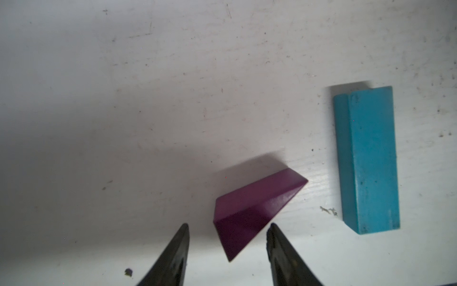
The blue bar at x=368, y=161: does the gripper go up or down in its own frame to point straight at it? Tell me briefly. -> Go up.
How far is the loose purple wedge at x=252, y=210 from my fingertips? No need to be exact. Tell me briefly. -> About 2 cm from the loose purple wedge at x=252, y=210.
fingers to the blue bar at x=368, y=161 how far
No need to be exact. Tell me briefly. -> 10 cm.
